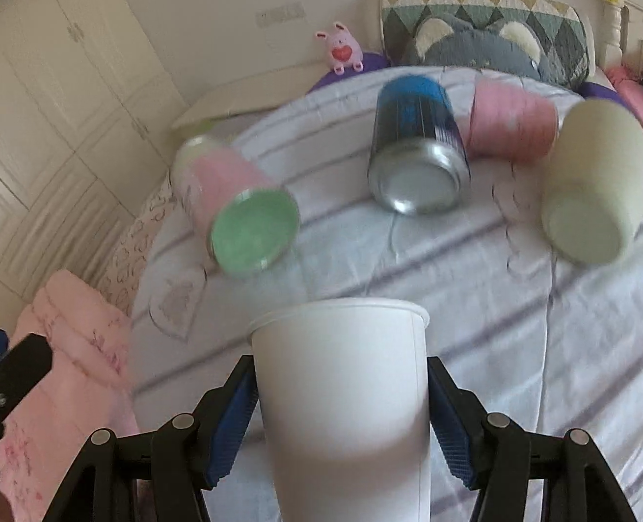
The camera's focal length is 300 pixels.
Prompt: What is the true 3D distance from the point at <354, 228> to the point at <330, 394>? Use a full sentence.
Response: In the real scene, the point at <354, 228> and the point at <330, 394> are separated by 140 millimeters, point to point.

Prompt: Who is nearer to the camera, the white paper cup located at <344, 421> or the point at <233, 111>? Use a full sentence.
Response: Between the white paper cup located at <344, 421> and the point at <233, 111>, the lens is nearest to the white paper cup located at <344, 421>.

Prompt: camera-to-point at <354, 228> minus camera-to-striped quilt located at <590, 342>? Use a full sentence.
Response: Taking the striped quilt located at <590, 342> as the reference, the point at <354, 228> is farther away by 95 millimeters.

